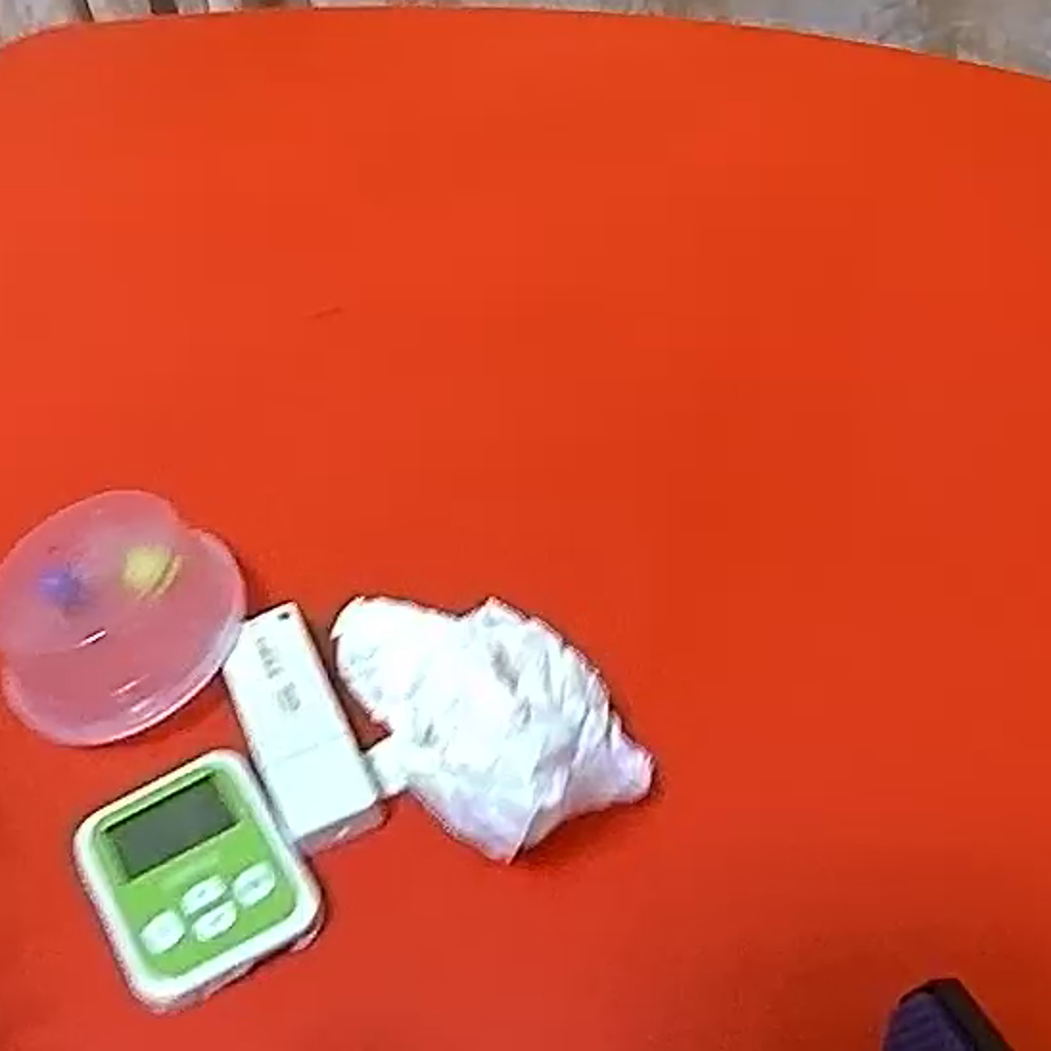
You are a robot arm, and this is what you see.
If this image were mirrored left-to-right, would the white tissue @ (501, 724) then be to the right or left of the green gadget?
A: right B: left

B: left

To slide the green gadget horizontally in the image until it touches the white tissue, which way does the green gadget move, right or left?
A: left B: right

B: right

